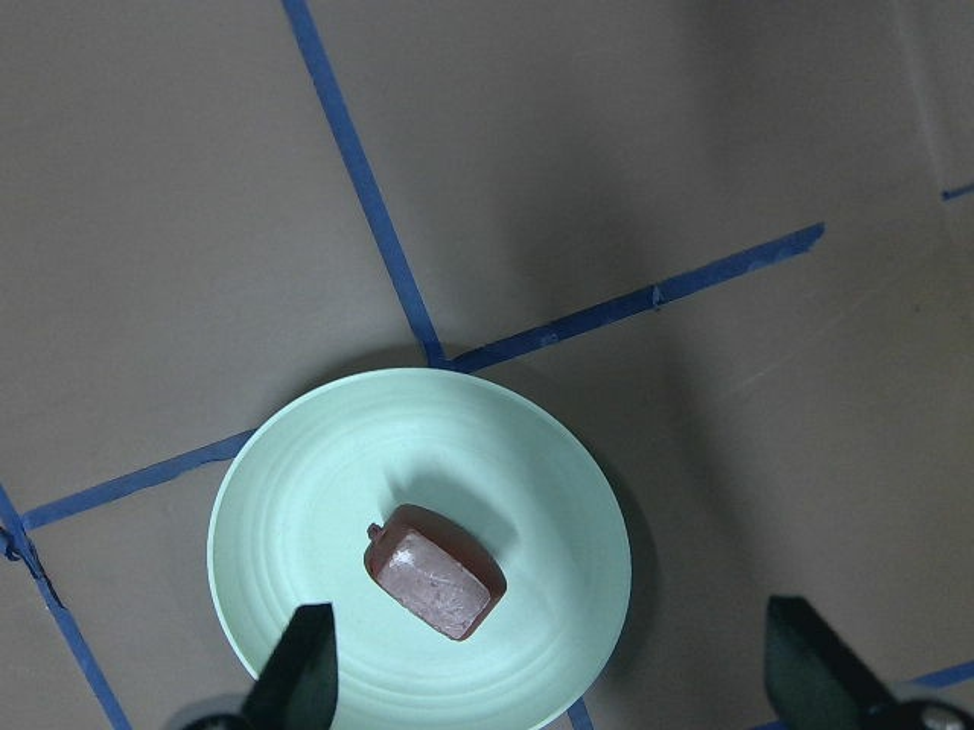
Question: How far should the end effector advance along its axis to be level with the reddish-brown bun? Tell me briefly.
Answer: Roughly 14.1 cm.

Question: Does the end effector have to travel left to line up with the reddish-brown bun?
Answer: Yes.

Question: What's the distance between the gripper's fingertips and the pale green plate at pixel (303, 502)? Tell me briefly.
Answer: 21.4 cm, roughly.

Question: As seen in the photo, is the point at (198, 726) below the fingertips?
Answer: Yes.

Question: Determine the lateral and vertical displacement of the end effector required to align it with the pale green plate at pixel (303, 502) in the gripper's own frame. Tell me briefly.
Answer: Shift 10.6 cm to the left and 3.0 cm down.

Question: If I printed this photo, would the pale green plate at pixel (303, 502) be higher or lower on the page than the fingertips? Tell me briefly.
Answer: In the photo, the pale green plate at pixel (303, 502) appears higher than the fingertips.

